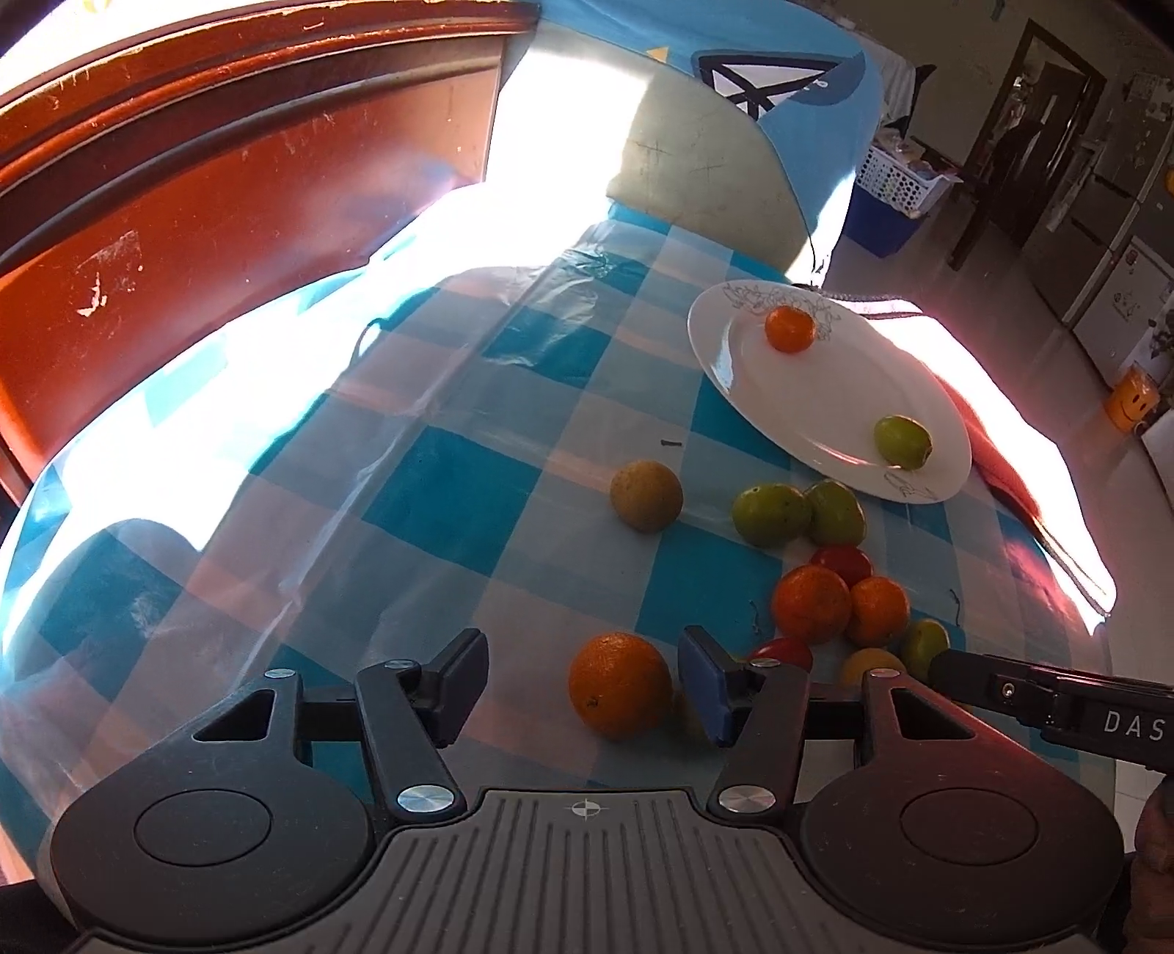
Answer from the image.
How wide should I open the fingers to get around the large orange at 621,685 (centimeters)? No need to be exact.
Approximately 3 cm.

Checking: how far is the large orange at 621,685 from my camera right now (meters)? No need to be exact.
Approximately 0.16 m.

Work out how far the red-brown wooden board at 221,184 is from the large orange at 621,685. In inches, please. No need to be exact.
Approximately 11 in.

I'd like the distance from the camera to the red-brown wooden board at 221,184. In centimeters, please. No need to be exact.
Approximately 18 cm.

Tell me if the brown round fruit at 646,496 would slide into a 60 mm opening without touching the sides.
Yes.

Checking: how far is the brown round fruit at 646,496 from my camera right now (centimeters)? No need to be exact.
Approximately 21 cm.

